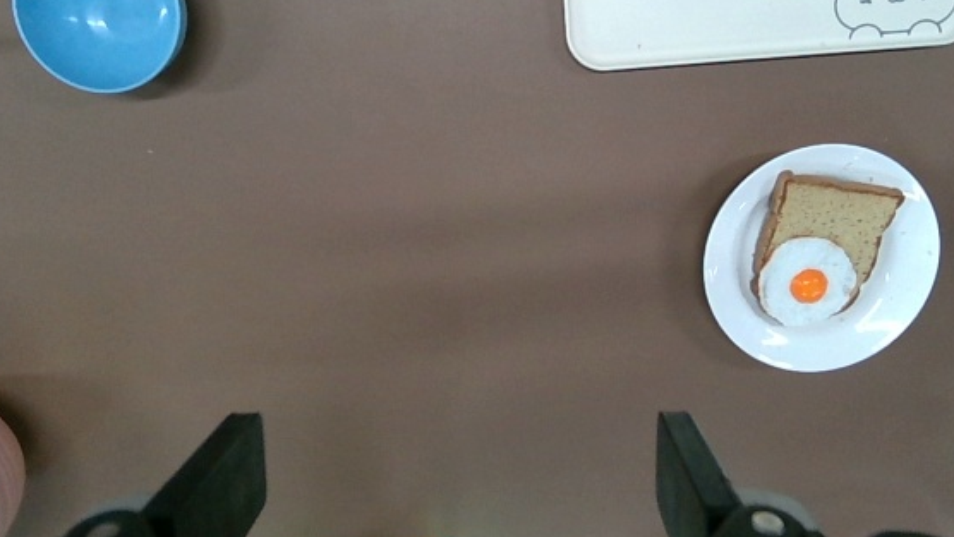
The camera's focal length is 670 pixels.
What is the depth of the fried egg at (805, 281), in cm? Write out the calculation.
True size ~ 9.1 cm
Opposite edges: (759, 281), (855, 281)
Size in pixels = 855 - 759 = 96 px
Depth = focal length * true size / size in pixels = 670 * 9.1 / 96 = 63.5 cm
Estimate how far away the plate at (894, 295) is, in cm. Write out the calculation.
True size ~ 21.9 cm
Opposite edges: (704, 258), (939, 258)
Size in pixels = 939 - 704 = 235 px
Depth = focal length * true size / size in pixels = 670 * 21.9 / 235 = 62.4 cm
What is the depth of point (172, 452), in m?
0.674
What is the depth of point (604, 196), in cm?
63.0
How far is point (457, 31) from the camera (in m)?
0.598
